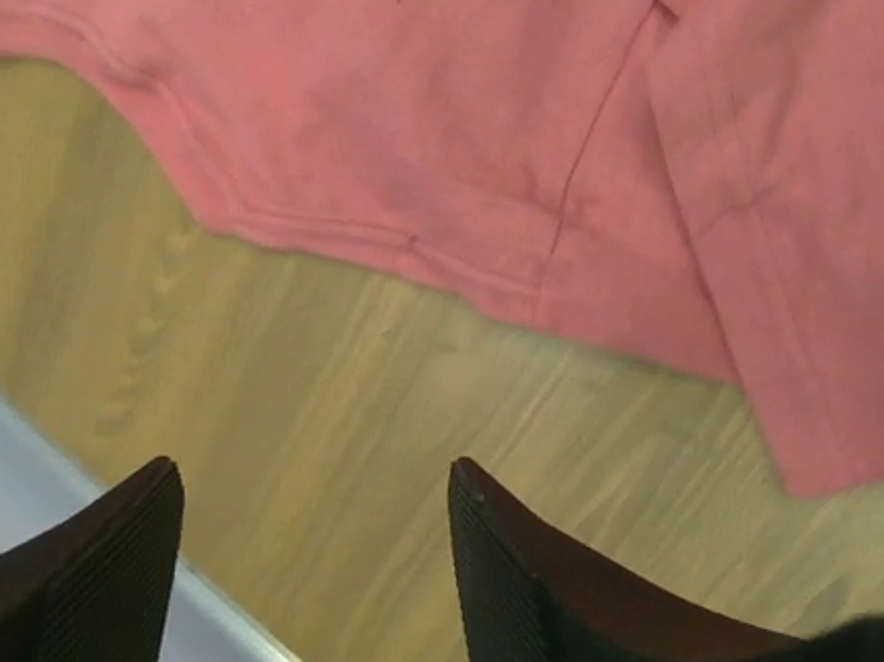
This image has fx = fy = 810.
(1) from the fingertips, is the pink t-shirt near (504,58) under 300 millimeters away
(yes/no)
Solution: yes
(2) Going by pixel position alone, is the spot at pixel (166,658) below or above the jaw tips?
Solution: below
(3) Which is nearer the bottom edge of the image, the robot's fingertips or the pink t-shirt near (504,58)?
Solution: the robot's fingertips
